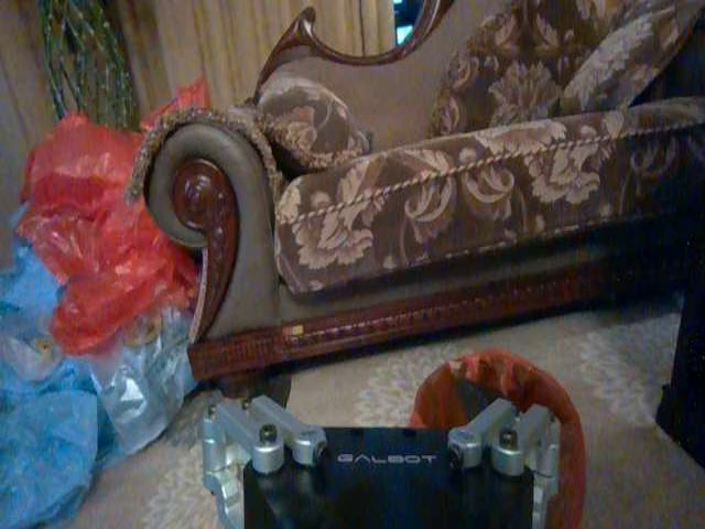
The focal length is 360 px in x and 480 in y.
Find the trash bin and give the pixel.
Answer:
(467, 402)

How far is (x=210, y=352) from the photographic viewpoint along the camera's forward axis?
1011 millimetres

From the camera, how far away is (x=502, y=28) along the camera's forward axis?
1494 mm

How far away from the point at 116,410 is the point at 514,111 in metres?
1.559

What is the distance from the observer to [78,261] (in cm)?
114.2

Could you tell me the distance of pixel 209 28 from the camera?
6.932ft

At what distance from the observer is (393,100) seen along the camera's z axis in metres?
1.685

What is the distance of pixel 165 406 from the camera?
3.212 feet

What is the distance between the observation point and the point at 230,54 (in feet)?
7.038

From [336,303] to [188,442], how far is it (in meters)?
0.484

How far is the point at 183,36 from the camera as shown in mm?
2115

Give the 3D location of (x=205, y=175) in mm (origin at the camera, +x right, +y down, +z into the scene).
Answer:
(-384, -176, 902)

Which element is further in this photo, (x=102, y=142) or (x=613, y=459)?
(x=102, y=142)

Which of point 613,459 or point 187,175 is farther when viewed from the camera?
point 187,175

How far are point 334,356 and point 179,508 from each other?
21.04 inches

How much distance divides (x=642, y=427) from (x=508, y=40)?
3.927 ft

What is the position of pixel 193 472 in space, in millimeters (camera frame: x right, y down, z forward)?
(-402, 373, 872)

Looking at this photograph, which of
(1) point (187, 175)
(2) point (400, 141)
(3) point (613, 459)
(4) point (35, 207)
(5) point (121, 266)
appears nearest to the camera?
(3) point (613, 459)
